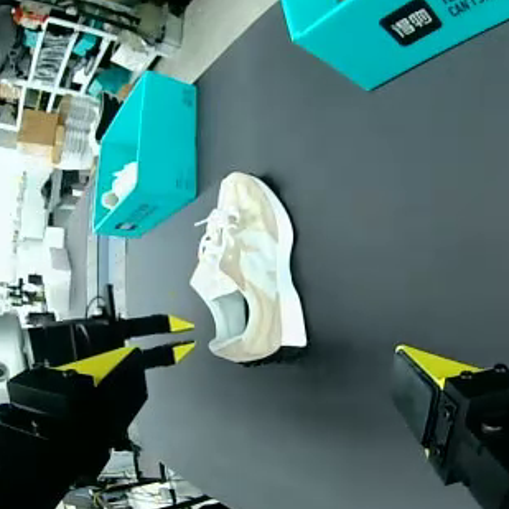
[request] Would a ruler show the shoe as wider than 0.07 m? (yes/no)
[reply] Yes.
